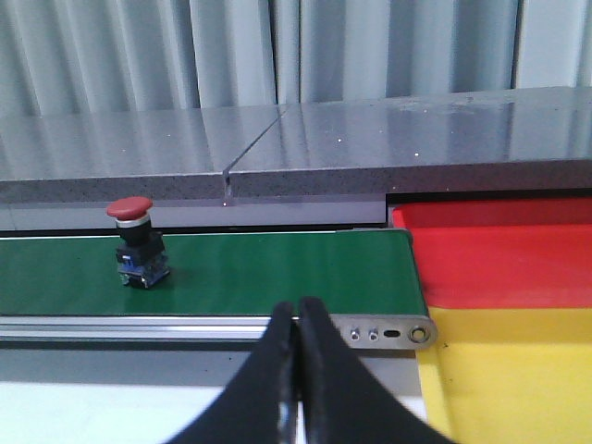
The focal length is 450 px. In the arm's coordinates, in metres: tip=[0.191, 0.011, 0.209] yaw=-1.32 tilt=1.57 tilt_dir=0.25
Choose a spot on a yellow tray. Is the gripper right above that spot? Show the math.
Yellow tray: pixel (506, 374)
Spot straight below the gripper: below the picture
Error right in the picture ≈ 0.143 m
Error up in the picture ≈ 0.203 m
Picture right, in the arm's axes = (cos(yaw), sin(yaw)) = (cos(-1.32), sin(-1.32)) = (0.248, -0.969)
Picture up, in the arm's axes = (-sin(yaw), cos(yaw)) = (0.969, 0.248)
Move = error right * picture right + error up * picture up = 0.143 * (0.248, -0.969) + 0.203 * (0.969, 0.248) = (0.232, -0.088) m
Goal = tip + move = (0.191, 0.011) + (0.232, -0.088) = (0.423, -0.077) m
Length of the move = sqrt(0.232^2 + (-0.088)^2) = 0.248 m
Lined up (within 0.02 m)? 0.248 >= 0.02, so no
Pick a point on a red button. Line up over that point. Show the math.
Red button: pixel (130, 208)
Spot straight below the gripper: below the picture
Error right in the picture ≈ -0.155 m
Error up in the picture ≈ 0.277 m
Picture right, in the arm's axes = (cos(yaw), sin(yaw)) = (cos(-1.32), sin(-1.32)) = (0.248, -0.969)
Picture up, in the arm's axes = (-sin(yaw), cos(yaw)) = (0.969, 0.248)
Move = error right * picture right + error up * picture up = -0.155 * (0.248, -0.969) + 0.277 * (0.969, 0.248) = (0.230, 0.219) m
Goal = tip + move = (0.191, 0.011) + (0.230, 0.219) = (0.421, 0.230) m
Length of the move = sqrt(0.230^2 + 0.219^2) = 0.318 m
Lined up already (within 0.02 m)? 0.318 >= 0.02, so no
